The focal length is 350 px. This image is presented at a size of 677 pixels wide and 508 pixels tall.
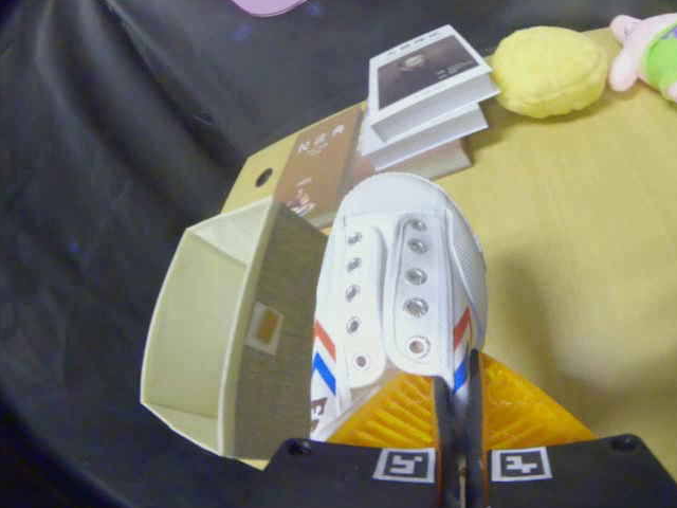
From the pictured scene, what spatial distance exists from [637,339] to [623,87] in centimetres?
36.5

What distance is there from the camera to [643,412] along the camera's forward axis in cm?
17.3

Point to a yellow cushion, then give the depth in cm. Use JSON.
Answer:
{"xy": [547, 73], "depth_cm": 29.8}

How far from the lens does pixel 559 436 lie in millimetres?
73

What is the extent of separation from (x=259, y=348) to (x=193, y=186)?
91.7 cm

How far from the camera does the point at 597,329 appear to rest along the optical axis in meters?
0.232

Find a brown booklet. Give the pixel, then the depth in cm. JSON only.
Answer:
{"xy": [316, 167], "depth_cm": 57.7}

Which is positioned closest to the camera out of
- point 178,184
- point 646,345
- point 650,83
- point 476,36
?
point 646,345

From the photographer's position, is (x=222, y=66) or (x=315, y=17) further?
(x=222, y=66)

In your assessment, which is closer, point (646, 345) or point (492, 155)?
point (646, 345)

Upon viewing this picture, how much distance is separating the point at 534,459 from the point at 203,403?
435 mm

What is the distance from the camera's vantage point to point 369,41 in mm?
700

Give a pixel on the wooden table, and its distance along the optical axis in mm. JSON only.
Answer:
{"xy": [676, 251], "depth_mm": 199}

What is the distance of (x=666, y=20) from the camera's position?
0.178 m

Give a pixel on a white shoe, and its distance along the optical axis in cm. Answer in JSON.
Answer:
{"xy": [398, 284], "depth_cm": 14.3}

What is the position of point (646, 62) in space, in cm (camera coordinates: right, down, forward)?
(34.8, -27.1, 23.0)

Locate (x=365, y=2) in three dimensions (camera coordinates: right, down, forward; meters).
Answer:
(-0.004, -0.645, 0.600)

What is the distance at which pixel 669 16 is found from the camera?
0.177 meters

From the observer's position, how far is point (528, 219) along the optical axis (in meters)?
0.323

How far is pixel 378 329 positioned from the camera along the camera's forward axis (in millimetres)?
137

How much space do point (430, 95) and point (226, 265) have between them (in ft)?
1.198

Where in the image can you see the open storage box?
(226,326)
